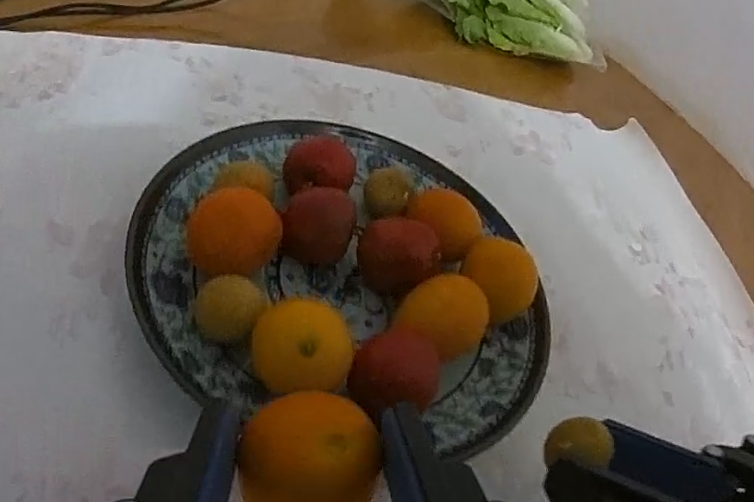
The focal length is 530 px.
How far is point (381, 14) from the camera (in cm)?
44.4
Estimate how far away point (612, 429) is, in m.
0.153
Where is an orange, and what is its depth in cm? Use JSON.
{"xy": [310, 450], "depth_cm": 10.9}
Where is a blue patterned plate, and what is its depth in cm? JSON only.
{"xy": [492, 384], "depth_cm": 19.4}
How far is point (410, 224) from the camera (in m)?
0.202
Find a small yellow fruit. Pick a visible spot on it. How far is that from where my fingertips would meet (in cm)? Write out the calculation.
Where the fingertips would meet: pixel (302, 414), depth ≈ 13.1 cm
Small yellow fruit: pixel (229, 306), depth ≈ 17.1 cm
Forward = object depth − fingertip depth = 17.1 − 13.1 = 4.0 cm
Right of the fingertips ≈ -2.4 cm
Down from the fingertips ≈ -2.5 cm
Distance = √(forward² + right² + down²) = √(4.0² + (-2.4)² + (-2.5)²) = 5.3 cm
